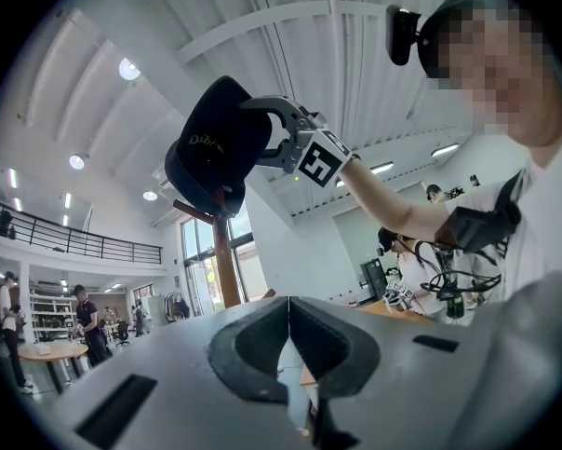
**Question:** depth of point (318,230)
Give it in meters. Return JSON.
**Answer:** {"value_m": 4.012}

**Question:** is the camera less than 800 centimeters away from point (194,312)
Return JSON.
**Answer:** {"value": true}

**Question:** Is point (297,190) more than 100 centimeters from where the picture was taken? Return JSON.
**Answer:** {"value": true}

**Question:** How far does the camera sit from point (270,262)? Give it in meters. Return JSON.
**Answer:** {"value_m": 4.140}

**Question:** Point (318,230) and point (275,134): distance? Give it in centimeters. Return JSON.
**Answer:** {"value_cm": 303.5}

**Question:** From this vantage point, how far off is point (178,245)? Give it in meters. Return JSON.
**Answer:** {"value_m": 5.246}

